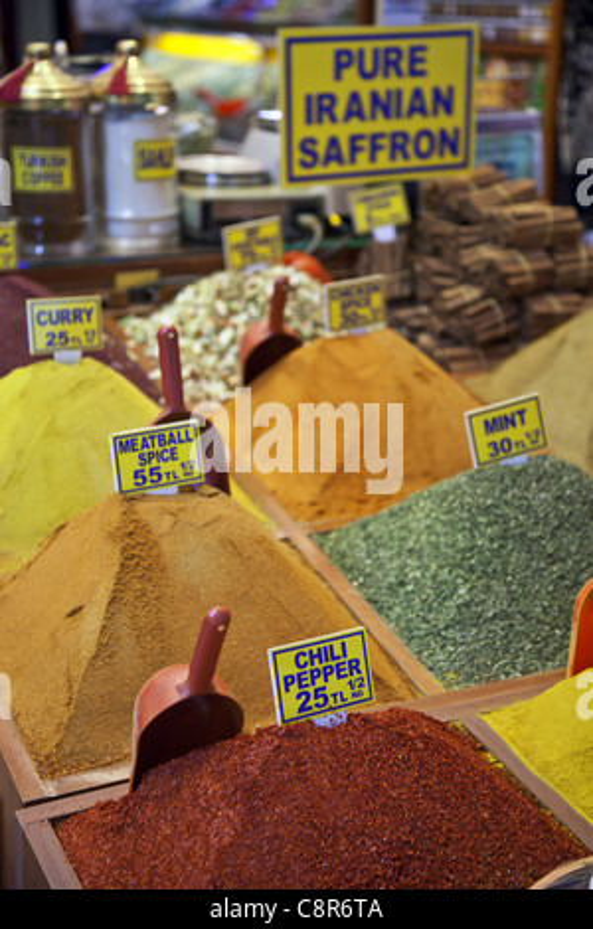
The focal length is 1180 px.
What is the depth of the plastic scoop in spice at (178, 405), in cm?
149.9
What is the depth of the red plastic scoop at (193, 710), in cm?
110.3
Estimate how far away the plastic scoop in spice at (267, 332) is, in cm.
206.8
